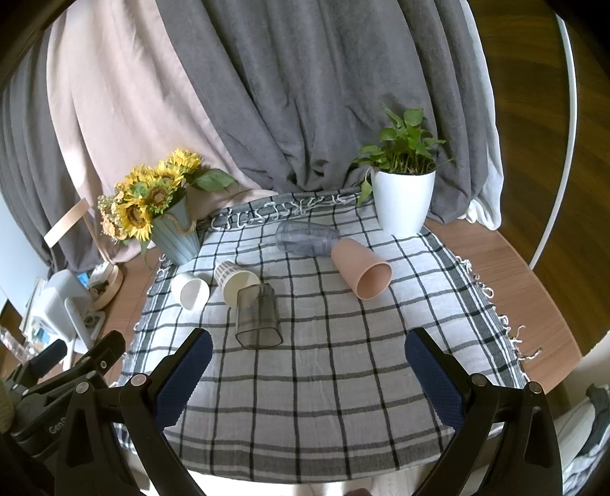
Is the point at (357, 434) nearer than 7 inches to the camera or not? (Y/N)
N.
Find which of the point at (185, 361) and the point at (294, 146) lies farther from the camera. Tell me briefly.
The point at (294, 146) is more distant.
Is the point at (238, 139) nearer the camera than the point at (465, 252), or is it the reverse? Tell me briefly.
Closer: the point at (465, 252)
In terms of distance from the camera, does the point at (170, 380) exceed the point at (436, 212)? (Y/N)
N.
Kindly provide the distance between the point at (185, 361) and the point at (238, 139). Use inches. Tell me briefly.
Around 21.4 inches, point to point.
